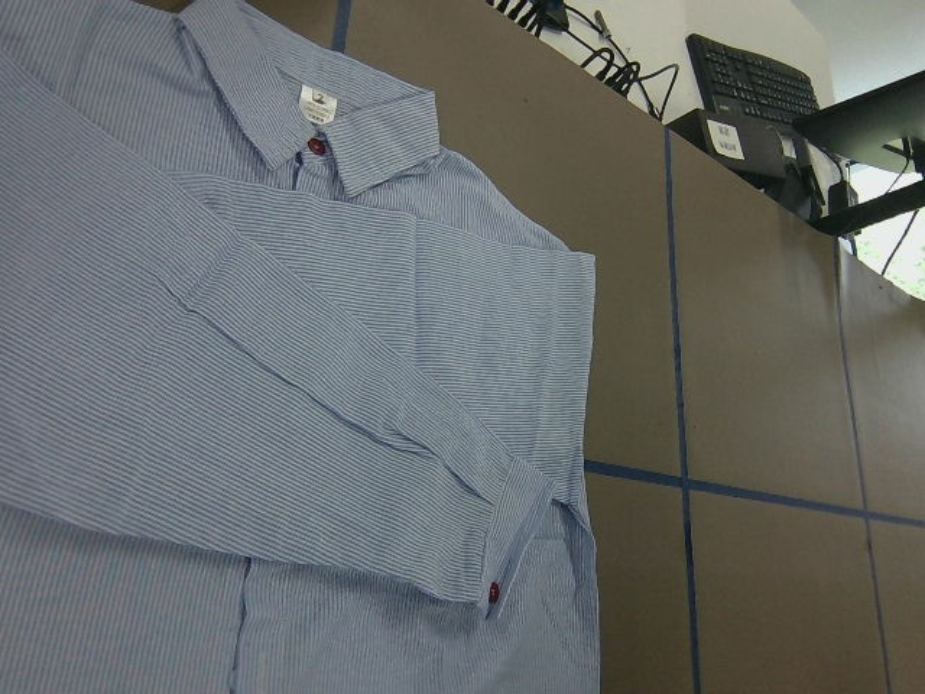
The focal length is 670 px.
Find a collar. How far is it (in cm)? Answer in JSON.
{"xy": [383, 130], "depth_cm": 48.3}
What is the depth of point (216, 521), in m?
0.350
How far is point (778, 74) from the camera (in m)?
1.244
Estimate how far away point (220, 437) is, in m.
0.364
